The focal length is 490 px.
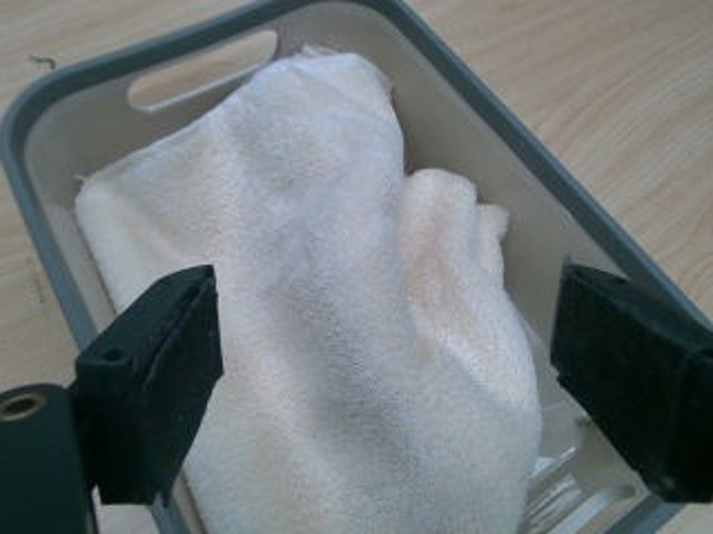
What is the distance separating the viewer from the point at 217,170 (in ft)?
0.729

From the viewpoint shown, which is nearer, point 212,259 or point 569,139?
point 212,259

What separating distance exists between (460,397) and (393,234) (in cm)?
6.3

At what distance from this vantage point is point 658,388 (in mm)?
74

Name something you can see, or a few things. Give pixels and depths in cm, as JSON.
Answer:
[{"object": "towel", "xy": [344, 310], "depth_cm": 16.4}]

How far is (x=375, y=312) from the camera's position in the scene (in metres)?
0.162

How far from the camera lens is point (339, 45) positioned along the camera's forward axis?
0.867 feet

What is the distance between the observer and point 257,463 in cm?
15.8

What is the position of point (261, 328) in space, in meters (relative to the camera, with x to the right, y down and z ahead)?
(-0.040, 0.025, 0.200)

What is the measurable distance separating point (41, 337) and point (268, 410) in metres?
0.150

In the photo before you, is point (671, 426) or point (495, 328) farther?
point (495, 328)

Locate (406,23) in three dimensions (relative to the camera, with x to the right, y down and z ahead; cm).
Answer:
(2.5, -12.1, 24.0)

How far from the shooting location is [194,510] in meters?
0.157

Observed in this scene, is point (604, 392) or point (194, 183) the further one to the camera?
point (194, 183)

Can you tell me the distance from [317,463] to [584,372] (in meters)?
0.105

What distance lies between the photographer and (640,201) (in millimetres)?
316

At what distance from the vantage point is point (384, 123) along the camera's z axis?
0.724 feet

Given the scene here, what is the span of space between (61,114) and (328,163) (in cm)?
12.4
